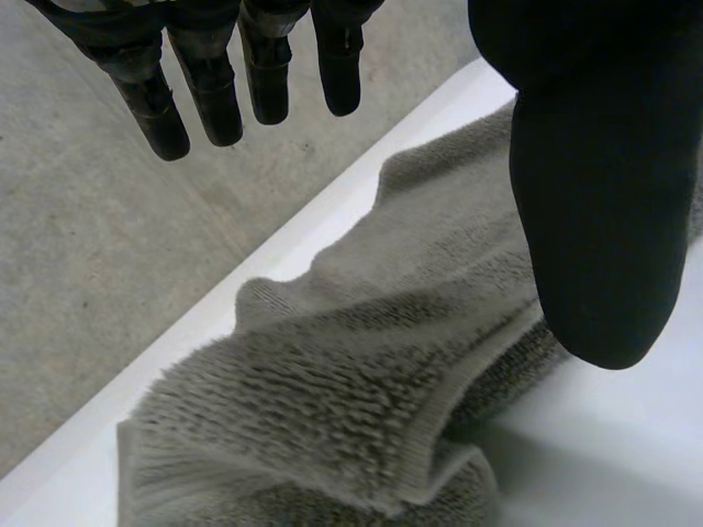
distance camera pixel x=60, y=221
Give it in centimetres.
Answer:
56.0cm
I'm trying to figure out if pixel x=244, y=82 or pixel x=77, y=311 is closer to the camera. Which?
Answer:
pixel x=77, y=311
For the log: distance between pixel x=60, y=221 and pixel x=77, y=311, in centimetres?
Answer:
12.1cm
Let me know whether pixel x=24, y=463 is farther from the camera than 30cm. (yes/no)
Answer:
yes
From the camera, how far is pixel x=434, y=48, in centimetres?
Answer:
90.1cm
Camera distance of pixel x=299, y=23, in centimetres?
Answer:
73.7cm
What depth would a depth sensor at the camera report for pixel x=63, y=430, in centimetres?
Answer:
54.3cm
